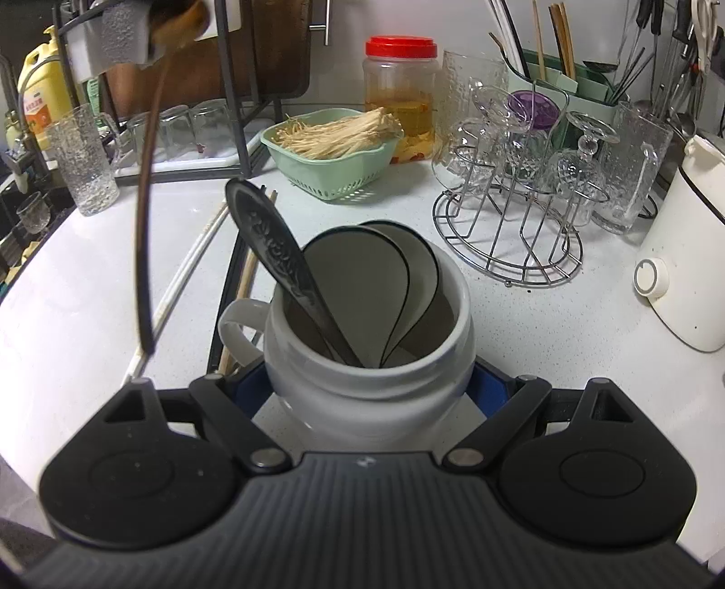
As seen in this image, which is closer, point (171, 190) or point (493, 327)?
point (493, 327)

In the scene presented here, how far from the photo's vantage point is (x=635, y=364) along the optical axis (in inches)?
8.61

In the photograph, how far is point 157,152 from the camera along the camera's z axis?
1.432ft

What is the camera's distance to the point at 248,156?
1.274ft

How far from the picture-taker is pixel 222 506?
0.134ft

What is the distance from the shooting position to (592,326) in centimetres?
24.8

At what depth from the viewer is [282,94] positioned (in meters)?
0.395

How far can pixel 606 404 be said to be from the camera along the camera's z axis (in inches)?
2.70

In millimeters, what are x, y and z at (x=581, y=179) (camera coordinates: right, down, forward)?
(214, -100, 276)

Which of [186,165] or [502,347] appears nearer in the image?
[502,347]

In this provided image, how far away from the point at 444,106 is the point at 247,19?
28.2 centimetres

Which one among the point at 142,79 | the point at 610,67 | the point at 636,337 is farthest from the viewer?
the point at 142,79

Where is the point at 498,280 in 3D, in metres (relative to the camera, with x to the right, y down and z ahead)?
(0.118, 0.001, 0.285)

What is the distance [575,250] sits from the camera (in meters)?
0.312

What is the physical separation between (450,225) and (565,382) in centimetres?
18.3

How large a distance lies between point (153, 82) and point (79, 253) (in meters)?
0.288

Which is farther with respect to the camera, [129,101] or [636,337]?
[129,101]

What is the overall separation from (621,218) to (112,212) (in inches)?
25.93

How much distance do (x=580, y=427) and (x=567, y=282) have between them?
272 mm

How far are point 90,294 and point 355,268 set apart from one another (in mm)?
330

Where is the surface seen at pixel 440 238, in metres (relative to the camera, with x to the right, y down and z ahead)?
(0.072, -0.040, 0.324)

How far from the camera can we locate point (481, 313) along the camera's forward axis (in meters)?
0.260

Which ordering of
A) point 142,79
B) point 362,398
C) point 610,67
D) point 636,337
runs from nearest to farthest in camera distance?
point 362,398
point 636,337
point 610,67
point 142,79
